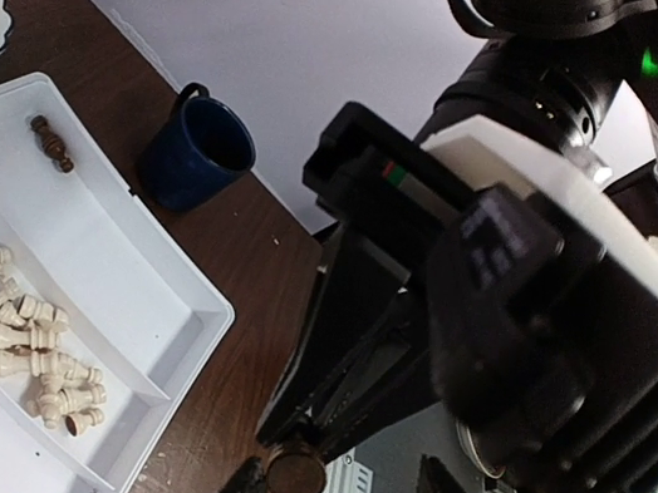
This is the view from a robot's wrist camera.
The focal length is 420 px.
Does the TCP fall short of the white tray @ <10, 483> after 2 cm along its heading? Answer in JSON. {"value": true}
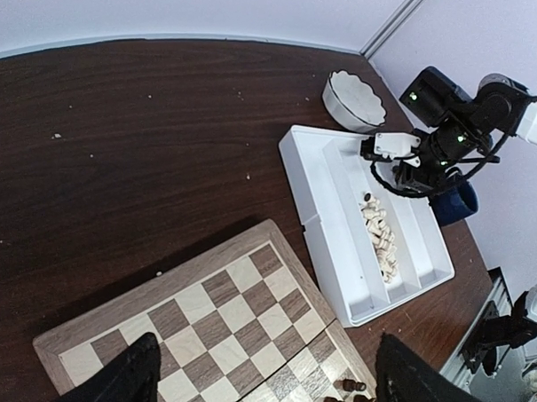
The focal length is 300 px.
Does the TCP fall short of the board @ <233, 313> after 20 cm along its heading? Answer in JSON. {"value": false}
